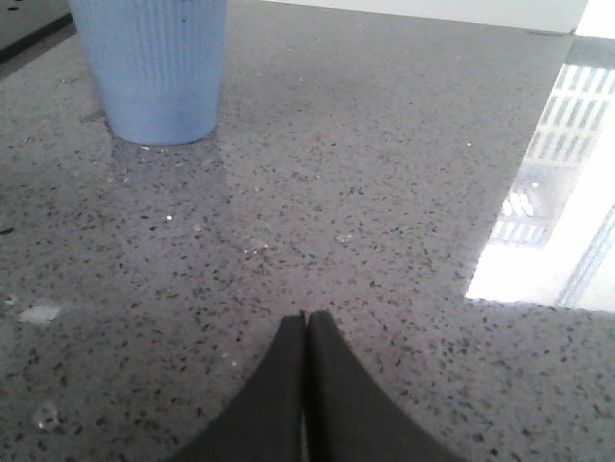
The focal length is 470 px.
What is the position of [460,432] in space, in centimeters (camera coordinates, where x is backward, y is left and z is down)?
(-13.6, -4.3, 6.0)

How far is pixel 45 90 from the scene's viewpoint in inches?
11.17

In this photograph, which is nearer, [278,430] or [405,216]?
[278,430]

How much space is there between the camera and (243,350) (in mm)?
150

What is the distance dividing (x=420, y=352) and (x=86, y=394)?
0.336 feet

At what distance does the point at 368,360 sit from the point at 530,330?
2.45 inches

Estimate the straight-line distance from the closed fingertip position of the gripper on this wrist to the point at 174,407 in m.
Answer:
0.047

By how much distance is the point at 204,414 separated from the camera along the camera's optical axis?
133 mm

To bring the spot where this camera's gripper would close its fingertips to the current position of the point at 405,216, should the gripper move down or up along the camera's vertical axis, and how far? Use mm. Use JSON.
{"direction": "up", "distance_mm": 34}

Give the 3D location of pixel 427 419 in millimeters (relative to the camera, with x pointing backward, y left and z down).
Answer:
(-138, -34, 58)

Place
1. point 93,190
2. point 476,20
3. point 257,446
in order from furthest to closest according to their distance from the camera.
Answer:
point 476,20
point 93,190
point 257,446

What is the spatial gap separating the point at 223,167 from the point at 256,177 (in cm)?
1.8

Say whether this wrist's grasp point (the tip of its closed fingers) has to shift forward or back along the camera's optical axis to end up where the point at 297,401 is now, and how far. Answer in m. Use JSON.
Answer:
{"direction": "back", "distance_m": 0.040}

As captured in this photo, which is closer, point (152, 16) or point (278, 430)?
point (278, 430)

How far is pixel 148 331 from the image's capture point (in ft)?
0.502

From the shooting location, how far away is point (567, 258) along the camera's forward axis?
20.3 cm

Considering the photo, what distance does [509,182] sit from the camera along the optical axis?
0.249 m

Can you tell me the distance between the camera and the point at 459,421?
0.139m

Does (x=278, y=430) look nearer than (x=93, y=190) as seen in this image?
Yes

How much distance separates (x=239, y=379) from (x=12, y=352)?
6.9 centimetres

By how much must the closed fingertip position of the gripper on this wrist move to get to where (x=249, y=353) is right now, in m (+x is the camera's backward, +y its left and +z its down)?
(-0.032, 0.020, 0.010)

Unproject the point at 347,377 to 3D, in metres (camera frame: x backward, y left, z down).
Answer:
(-0.084, -0.006, 0.028)

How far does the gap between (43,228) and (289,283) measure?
10.0 cm

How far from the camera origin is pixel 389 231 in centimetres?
20.6

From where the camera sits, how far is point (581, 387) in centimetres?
15.2

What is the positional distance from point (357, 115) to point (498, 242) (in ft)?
0.423

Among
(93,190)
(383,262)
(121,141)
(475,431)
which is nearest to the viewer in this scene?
(475,431)
